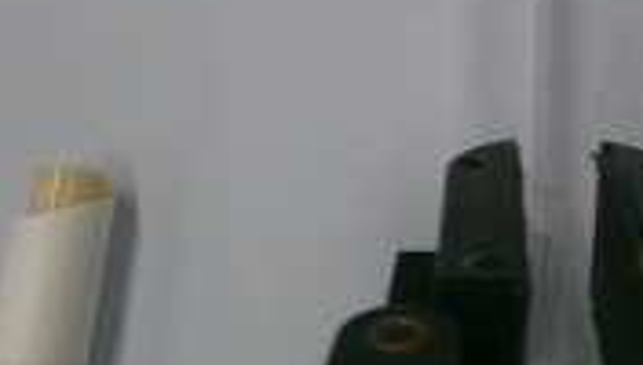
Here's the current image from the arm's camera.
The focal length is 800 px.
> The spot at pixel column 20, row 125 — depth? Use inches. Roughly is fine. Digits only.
6
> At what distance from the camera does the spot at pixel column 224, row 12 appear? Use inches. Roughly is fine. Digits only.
6
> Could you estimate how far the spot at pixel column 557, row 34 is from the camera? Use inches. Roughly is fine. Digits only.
5
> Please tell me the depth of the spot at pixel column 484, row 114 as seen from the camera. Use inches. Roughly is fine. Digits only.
5
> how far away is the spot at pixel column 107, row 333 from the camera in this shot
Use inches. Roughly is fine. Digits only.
5
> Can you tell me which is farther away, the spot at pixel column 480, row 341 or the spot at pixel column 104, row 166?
spot at pixel column 104, row 166
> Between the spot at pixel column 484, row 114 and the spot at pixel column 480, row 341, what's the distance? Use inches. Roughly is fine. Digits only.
3
